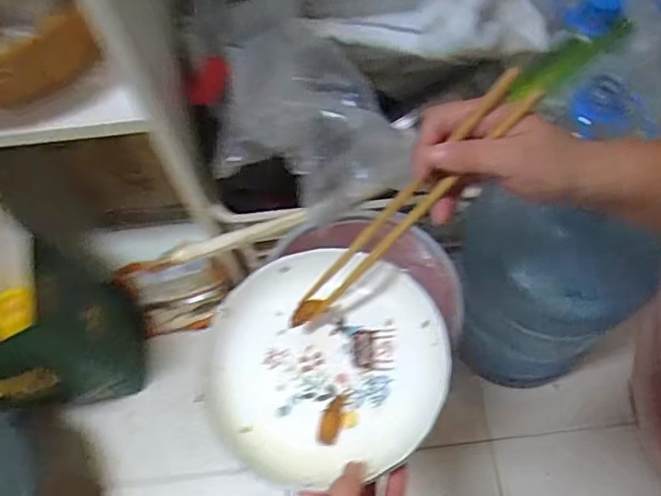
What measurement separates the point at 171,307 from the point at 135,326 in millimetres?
68

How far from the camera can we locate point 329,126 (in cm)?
56.5

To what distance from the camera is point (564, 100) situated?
0.708 m

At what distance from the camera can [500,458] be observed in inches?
32.41

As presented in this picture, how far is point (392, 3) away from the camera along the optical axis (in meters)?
0.839

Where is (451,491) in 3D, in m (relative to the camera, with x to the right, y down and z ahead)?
(0.170, 0.343, 0.792)

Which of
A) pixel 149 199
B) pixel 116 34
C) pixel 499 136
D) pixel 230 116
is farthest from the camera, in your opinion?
pixel 149 199

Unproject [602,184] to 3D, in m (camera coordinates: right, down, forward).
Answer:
(0.172, -0.040, 0.353)

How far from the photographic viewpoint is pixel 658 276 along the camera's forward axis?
576 mm

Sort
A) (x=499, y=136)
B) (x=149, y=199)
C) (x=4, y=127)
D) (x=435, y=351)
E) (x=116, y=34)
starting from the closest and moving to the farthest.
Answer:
(x=499, y=136) → (x=435, y=351) → (x=116, y=34) → (x=4, y=127) → (x=149, y=199)

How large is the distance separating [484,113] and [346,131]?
232 mm

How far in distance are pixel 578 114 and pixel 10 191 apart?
0.785m

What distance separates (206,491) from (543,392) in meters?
0.518

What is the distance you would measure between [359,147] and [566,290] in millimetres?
269

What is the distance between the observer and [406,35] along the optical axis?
2.137 ft

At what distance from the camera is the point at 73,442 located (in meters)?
0.826

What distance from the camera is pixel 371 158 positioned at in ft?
1.914

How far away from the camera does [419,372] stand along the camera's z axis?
0.435 metres

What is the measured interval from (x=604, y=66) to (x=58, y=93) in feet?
2.075

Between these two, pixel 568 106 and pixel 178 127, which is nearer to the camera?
pixel 178 127

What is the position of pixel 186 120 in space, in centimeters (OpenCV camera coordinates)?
(-16.0, -14.2, 63.0)

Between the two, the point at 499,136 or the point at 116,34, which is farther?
the point at 116,34

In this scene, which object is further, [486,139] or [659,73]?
[659,73]
